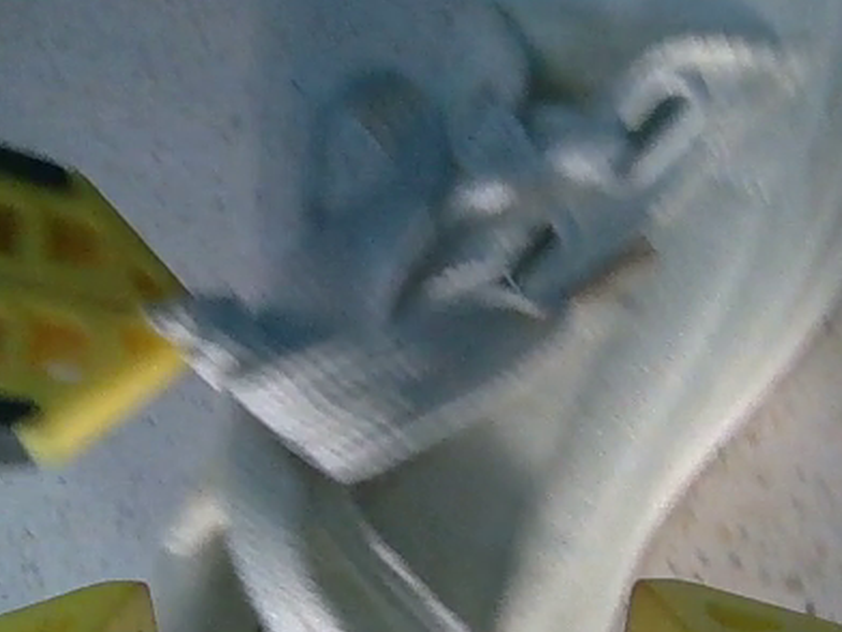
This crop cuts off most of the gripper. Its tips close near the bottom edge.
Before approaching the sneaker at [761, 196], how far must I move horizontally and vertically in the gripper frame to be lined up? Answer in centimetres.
The in-plane displacement from the gripper axis to the sneaker at [761, 196] amounts to 6.2 cm right and 2.8 cm up.
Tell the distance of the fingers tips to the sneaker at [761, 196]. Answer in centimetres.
From the end effector fingertips to the sneaker at [761, 196] it is 9.3 cm.
